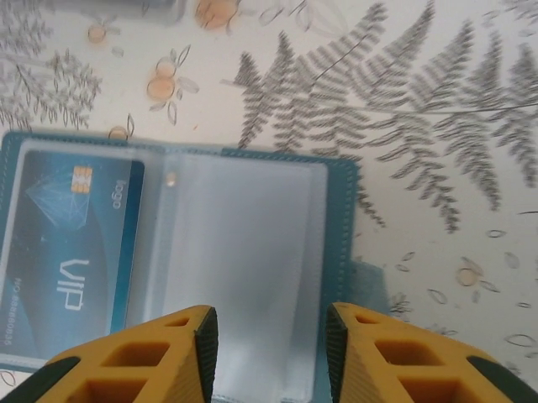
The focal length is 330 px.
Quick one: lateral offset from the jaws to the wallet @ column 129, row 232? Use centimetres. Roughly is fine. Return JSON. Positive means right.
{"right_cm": -6}

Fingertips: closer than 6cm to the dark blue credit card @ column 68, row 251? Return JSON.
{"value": false}

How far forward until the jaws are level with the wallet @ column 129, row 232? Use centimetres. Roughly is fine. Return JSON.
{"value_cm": 5}

